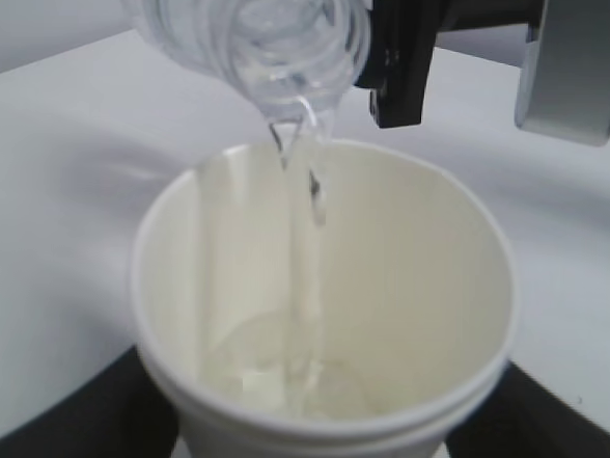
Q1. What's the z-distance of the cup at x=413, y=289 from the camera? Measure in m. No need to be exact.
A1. 0.13 metres.

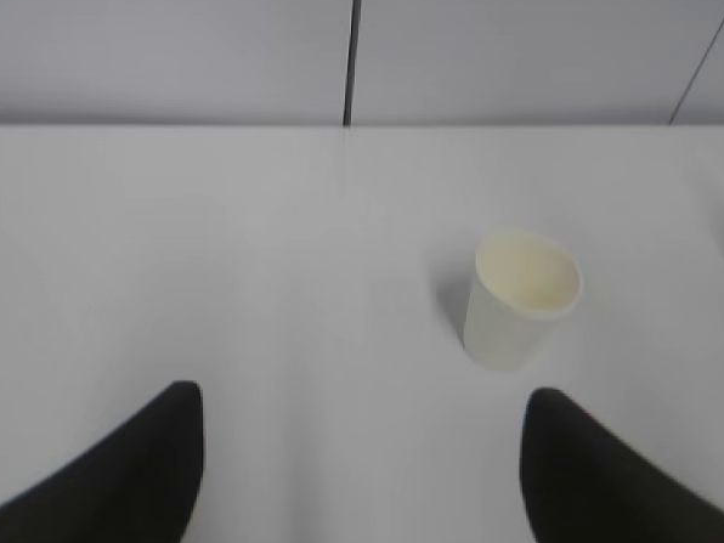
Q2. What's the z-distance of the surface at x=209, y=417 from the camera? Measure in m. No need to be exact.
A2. 0.40 metres.

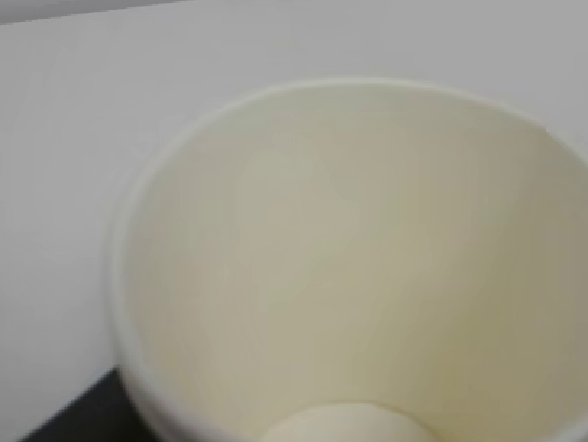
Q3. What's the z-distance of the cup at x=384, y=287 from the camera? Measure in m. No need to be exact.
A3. 0.14 metres.

